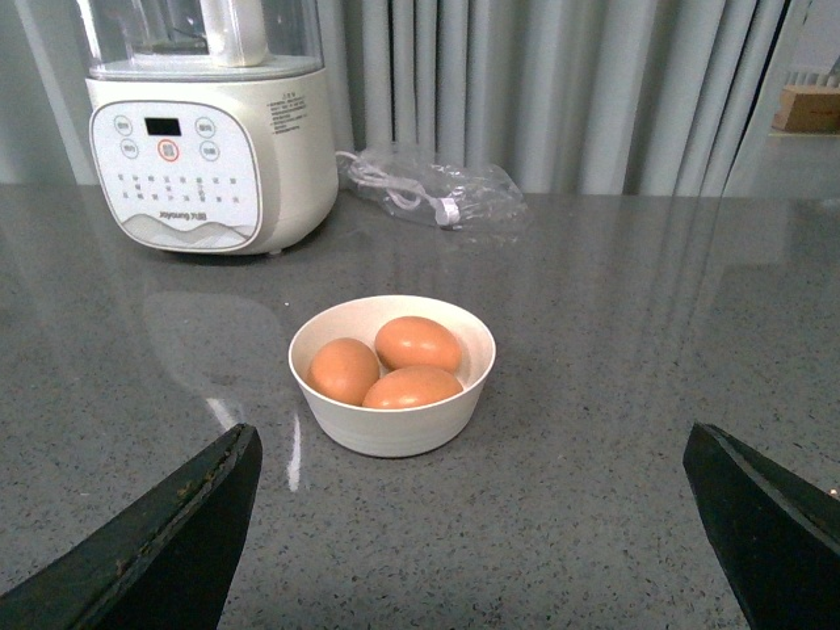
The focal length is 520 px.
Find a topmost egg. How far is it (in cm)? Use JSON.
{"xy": [412, 340], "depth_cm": 32.7}
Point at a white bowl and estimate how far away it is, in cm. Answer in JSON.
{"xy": [372, 432], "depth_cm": 27.1}
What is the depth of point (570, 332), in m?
0.406
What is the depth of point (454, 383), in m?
0.288
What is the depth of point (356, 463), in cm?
28.6
